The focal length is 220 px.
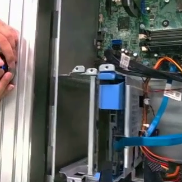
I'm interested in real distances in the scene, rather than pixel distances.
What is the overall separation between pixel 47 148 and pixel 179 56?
231 millimetres

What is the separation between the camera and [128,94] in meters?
0.242

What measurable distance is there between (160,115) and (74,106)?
0.127 metres

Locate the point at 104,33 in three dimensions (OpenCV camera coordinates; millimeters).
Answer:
(26, -104, 404)

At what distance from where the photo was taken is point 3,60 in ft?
1.600

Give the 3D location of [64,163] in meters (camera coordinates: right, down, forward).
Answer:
(-0.033, 0.093, 0.291)

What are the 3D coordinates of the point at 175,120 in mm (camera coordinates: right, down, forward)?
(141, 49, 358)

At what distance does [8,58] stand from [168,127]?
0.355 metres

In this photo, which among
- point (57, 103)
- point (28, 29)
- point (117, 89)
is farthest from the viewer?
point (28, 29)

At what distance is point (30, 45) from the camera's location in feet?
1.658

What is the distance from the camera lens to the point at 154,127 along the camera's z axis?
0.304m

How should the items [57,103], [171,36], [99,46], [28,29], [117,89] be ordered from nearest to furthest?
[117,89] → [57,103] → [171,36] → [99,46] → [28,29]

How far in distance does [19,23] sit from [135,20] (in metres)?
0.282

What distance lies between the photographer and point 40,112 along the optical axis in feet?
0.845

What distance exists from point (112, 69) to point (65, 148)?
13.1cm

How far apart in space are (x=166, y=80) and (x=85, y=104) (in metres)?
0.137

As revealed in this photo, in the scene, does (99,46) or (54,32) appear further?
(99,46)

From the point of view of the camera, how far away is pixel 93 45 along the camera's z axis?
1.278 ft

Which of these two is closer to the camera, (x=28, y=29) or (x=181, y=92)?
(x=181, y=92)

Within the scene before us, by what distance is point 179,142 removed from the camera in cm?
20.0

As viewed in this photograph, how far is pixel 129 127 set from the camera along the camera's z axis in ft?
0.797

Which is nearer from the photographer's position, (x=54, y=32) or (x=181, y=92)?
(x=54, y=32)

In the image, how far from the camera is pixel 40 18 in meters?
0.265
